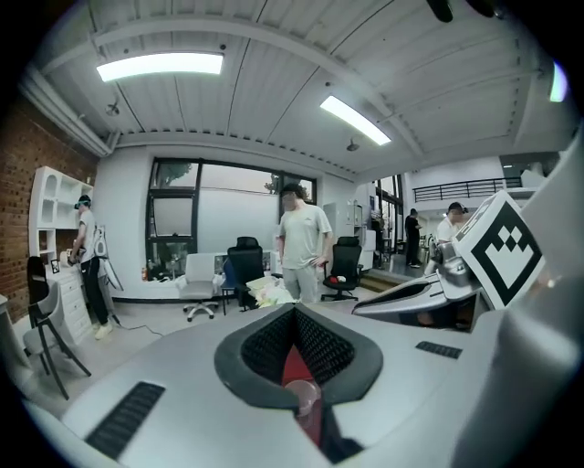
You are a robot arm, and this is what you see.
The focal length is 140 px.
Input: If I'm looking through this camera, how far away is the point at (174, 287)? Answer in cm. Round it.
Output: 177
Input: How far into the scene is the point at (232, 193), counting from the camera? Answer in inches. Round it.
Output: 97
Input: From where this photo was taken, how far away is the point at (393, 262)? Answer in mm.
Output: 3695
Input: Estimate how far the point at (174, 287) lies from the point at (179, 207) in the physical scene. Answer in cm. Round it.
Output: 139
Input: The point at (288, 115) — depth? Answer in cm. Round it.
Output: 160
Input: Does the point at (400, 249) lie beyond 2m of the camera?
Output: Yep
